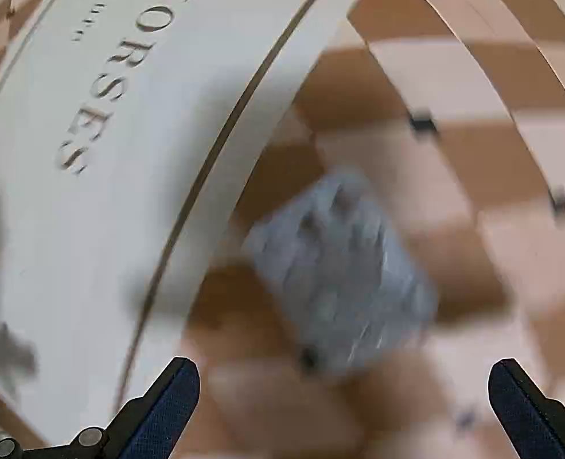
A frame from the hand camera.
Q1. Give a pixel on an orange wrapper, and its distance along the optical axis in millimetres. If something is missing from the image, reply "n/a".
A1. n/a

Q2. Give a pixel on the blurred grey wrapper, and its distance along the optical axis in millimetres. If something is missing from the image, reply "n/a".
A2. (342, 266), 182 millimetres

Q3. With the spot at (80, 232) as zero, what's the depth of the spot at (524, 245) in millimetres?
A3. -40 millimetres

